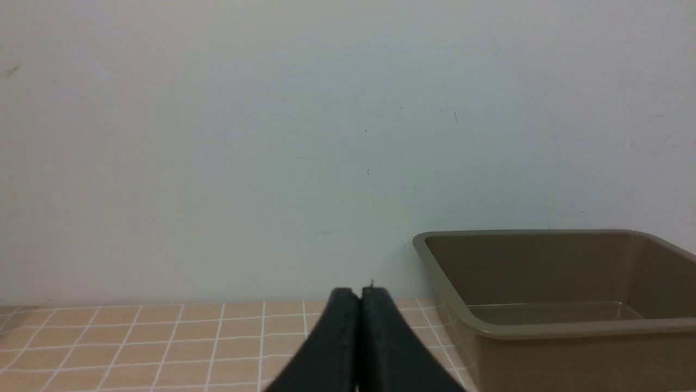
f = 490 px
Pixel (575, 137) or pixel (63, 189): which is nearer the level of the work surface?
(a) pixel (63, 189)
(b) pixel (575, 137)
a
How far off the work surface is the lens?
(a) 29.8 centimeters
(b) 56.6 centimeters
a
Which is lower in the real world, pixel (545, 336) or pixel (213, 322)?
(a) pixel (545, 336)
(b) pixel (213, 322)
b
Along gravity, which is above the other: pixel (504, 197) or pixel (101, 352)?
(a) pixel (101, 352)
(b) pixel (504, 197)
b
